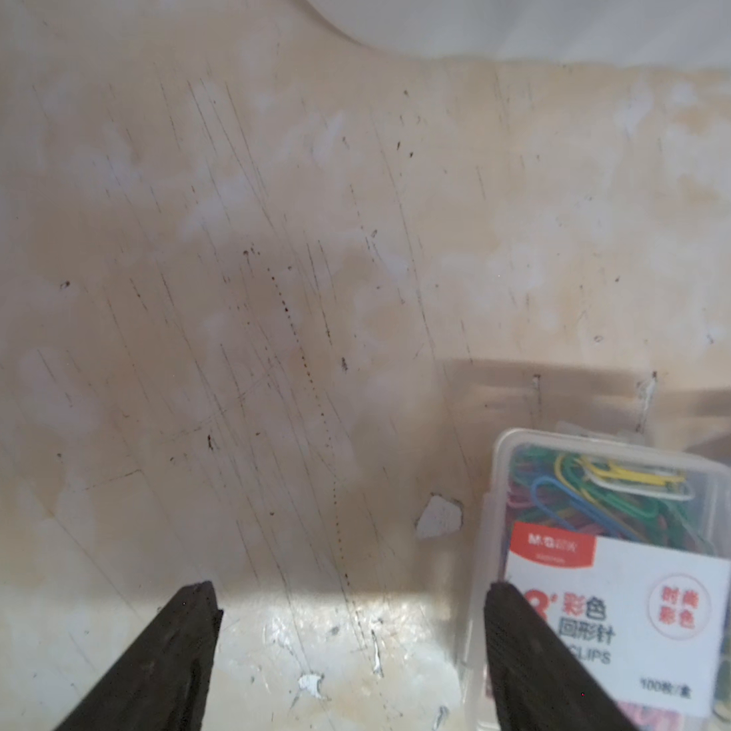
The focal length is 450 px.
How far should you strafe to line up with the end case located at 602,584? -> Right: 0.056 m
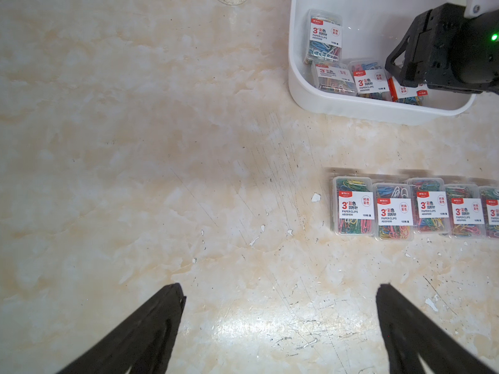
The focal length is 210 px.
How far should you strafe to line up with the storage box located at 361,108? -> Right: 0.110 m
